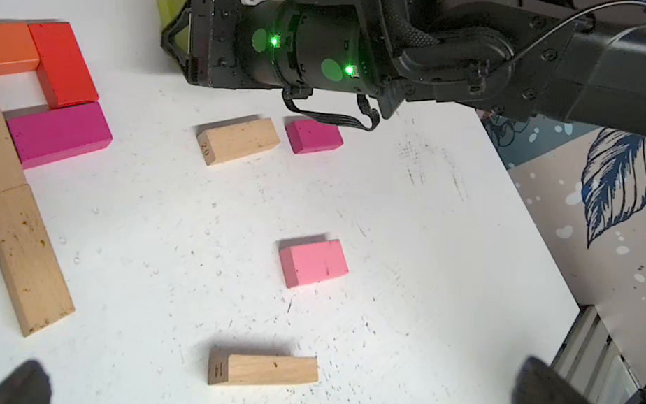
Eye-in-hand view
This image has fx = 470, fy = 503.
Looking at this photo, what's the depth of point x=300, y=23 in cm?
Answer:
about 28.1 centimeters
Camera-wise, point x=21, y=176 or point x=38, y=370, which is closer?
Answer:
point x=38, y=370
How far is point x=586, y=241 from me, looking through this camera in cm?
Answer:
about 77.4 centimeters
